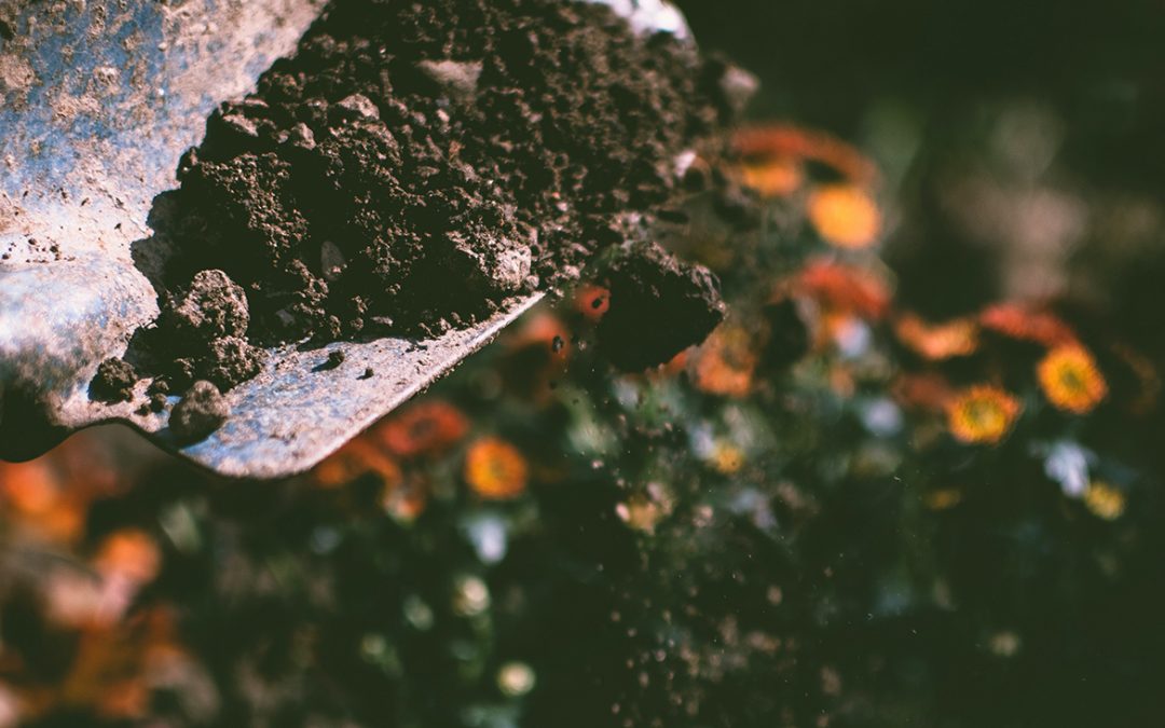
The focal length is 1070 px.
* **the clump of dirt at column 656, row 307_width:** 4.9 centimetres
* **est. length of the red flower at column 423, row 428:** 5.2 centimetres
* **width across the yellow flower at column 982, row 413:** 3.9 centimetres
* **the yellow flower at column 982, row 413 distance from the clump of dirt at column 656, row 307:** 21.0 centimetres
